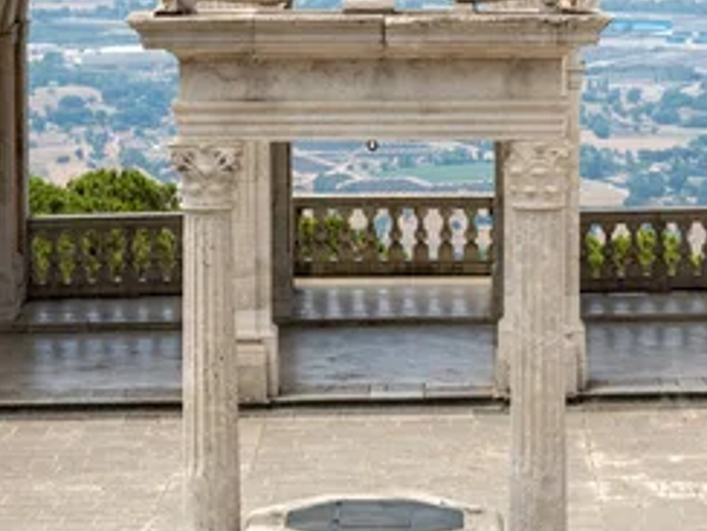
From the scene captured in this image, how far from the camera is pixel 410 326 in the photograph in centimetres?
3803

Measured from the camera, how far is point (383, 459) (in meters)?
31.8

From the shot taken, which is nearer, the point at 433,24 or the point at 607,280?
the point at 433,24

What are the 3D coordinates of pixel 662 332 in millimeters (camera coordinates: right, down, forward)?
(2993, 646, 37594)

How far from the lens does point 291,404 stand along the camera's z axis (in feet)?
112

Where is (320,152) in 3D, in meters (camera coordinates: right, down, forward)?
(-0.56, -1.91, 65.60)

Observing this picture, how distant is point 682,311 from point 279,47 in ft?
50.5

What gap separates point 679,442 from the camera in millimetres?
32331

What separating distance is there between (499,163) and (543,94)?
41.3 feet

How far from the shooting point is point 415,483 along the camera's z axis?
101 ft

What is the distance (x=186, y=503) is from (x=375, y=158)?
44881 millimetres

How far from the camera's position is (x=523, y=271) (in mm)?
23963

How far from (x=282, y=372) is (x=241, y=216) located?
1977 mm

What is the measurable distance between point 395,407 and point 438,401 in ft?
1.37

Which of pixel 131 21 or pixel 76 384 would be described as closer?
pixel 131 21

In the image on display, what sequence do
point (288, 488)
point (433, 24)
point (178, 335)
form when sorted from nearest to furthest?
point (433, 24) < point (288, 488) < point (178, 335)

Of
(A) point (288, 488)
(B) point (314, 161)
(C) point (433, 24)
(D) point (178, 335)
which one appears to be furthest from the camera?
(B) point (314, 161)

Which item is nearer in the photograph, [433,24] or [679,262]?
[433,24]

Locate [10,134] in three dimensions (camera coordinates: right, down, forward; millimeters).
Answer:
(-3435, -1304, 38725)

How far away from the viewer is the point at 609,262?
39921 millimetres

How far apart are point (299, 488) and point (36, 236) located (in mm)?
10143

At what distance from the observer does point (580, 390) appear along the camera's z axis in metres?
34.2

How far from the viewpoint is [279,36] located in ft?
77.7
